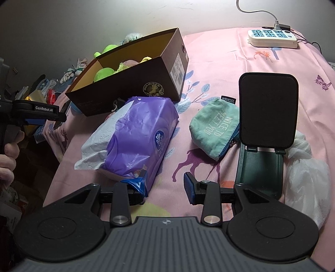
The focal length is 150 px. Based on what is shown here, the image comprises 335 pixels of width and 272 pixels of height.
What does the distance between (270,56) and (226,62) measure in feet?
0.444

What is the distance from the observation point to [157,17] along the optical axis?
1.740 feet

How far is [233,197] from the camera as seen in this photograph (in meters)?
0.083

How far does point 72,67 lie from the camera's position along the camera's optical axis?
827mm

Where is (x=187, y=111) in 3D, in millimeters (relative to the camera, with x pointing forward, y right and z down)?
(302, 39, -48)

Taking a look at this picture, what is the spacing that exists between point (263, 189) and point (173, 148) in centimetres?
15.9

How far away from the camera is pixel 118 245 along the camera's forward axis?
0.041 metres

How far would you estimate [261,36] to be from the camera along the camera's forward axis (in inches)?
13.24

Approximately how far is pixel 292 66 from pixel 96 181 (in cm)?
53.4

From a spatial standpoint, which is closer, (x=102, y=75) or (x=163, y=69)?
(x=163, y=69)

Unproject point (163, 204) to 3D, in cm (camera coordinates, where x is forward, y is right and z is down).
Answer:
(21.2, -0.6, 10.0)

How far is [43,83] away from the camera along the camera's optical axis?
741 millimetres

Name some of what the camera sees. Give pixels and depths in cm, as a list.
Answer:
- teal pouch (216,127): 24.3 cm
- black phone stand (268,125): 14.4 cm
- dark brown cardboard box (134,83): 30.1 cm
- purple tissue pack (138,137): 22.0 cm

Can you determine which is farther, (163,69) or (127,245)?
(163,69)

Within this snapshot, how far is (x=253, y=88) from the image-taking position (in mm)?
139

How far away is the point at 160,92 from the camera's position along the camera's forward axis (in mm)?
317

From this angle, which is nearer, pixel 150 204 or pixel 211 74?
pixel 150 204

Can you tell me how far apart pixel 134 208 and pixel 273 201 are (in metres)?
0.211
